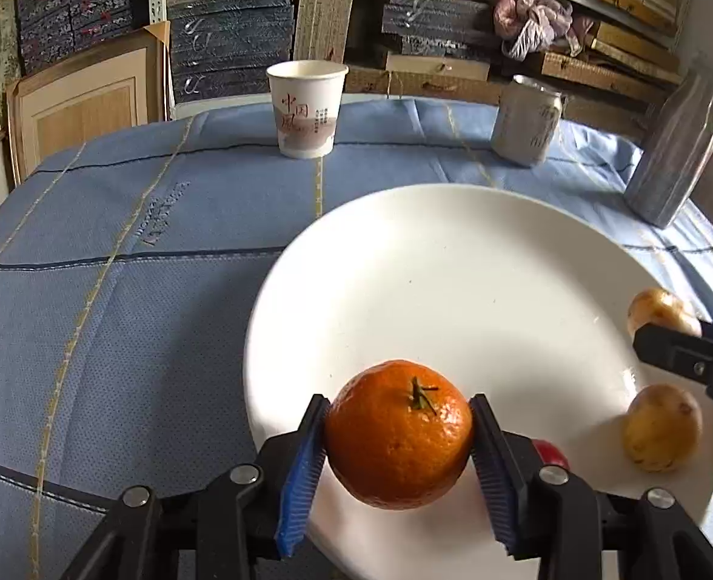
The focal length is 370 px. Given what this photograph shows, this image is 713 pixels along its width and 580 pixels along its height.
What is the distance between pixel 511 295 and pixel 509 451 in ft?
0.503

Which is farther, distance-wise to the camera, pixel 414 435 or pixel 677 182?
pixel 677 182

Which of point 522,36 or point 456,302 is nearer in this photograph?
point 456,302

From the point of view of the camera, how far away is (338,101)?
312 millimetres

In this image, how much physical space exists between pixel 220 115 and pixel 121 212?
0.623ft

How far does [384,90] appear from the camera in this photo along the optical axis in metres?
1.077

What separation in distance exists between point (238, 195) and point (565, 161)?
0.376 meters

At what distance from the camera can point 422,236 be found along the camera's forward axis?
232 millimetres

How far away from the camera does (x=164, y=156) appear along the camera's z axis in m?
0.339

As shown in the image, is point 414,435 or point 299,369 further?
point 299,369

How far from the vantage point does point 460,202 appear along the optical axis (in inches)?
9.46

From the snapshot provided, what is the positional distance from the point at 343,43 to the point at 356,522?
1240 millimetres

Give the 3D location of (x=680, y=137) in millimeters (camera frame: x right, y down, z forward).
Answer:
(323, -166, 249)

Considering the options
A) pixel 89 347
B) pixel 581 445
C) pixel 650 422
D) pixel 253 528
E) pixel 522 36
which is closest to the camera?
pixel 253 528

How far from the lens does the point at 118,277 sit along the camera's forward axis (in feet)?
0.721

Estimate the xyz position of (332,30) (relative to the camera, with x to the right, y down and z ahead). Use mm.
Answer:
(-98, -813, 963)

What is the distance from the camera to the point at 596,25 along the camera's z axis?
2.782 feet

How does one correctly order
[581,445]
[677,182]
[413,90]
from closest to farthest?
[581,445] → [677,182] → [413,90]

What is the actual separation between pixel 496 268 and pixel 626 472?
149 mm

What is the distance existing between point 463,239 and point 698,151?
11.90 inches

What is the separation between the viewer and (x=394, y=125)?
0.395 m

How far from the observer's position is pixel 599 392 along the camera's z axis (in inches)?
6.70

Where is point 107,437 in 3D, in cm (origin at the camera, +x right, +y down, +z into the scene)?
(-12.8, 7.0, 14.6)
